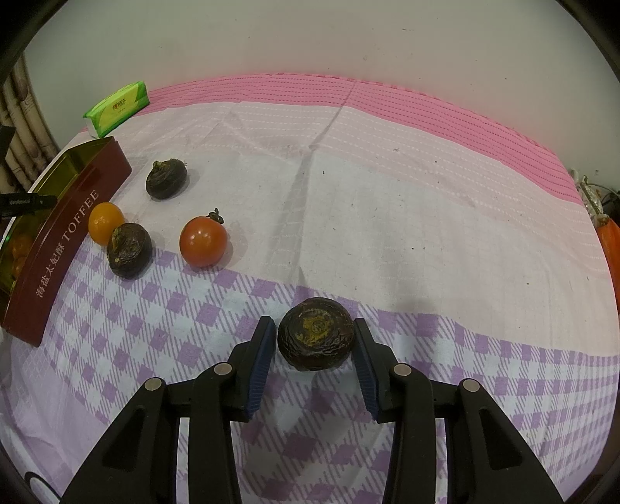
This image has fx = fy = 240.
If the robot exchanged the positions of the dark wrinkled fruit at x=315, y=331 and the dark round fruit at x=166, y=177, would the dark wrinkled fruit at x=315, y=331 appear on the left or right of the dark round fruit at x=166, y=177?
left
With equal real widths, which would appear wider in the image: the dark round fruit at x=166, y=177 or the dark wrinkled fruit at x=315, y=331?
the dark wrinkled fruit
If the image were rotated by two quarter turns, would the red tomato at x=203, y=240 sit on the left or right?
right
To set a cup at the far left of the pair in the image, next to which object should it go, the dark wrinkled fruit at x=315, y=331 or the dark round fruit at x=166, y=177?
the dark round fruit
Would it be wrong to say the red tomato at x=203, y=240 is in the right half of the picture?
yes
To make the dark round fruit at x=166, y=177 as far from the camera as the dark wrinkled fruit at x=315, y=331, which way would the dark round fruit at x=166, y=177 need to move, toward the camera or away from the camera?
toward the camera
